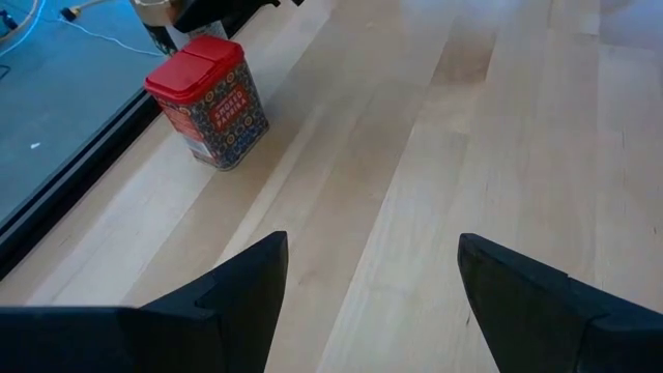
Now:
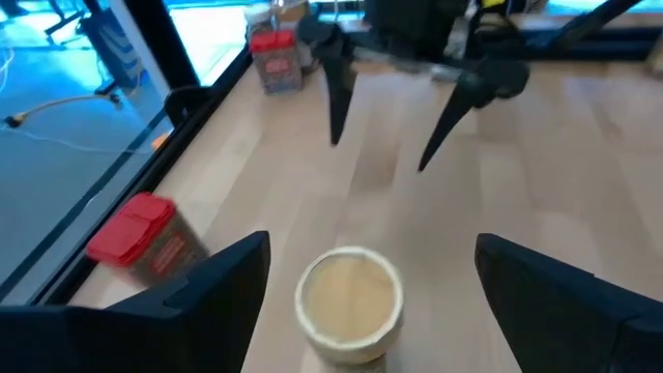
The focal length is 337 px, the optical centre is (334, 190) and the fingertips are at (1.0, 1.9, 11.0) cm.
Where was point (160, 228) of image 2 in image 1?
[224, 71]
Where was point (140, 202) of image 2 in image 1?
[204, 43]
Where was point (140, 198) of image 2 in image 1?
[204, 40]
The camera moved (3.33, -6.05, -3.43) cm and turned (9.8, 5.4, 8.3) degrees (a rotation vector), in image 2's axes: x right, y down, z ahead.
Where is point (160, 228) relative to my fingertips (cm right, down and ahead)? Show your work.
Same point in image 1: (224, 71)
Lens distortion: small
Without the rotation = (224, 71) rotated by (-9.8, -5.4, -8.3) degrees = (181, 148)
Parallax in y = 148 − 228 = -80 px
Pixels from centre = 148 − 190 = -42 px
Depth = (focal length × move down − pixels from centre × move ahead) / parallax = (337 × (-6.05) − (-42) × (-3.43)) / (-80) = (-2038.85 − 144.06) / (-80) = -2182.91 / (-80) = 27.3 cm
Right of the camera ≈ -14.3 cm
Down from the camera ≈ 3.1 cm
From the fingertips = (right, down, depth) − fingertips = (-14.3, 3.1, 27.3) − (1.0, 1.9, 11.0) = (-15.3, 1.2, 16.3) cm
Between the fingers? no
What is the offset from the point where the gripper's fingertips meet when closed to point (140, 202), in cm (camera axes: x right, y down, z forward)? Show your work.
Same point in image 1: (204, 43)
Lens distortion: small
Without the rotation = (204, 43) rotated by (-9.8, -5.4, -8.3) degrees = (158, 124)
Parallax in y = 124 − 202 = -78 px
Pixels from centre = 124 − 190 = -66 px
Depth = (focal length × move down − pixels from centre × move ahead) / parallax = (337 × (-6.05) − (-66) × (-3.43)) / (-78) = (-2038.85 − 226.38) / (-78) = -2265.23 / (-78) = 29.0 cm
Right of the camera ≈ -16.9 cm
Down from the camera ≈ 1.1 cm
From the fingertips = (right, down, depth) − fingertips = (-16.9, 1.1, 29.0) − (1.0, 1.9, 11.0) = (-17.9, -0.8, 18.0) cm
Between the fingers? no
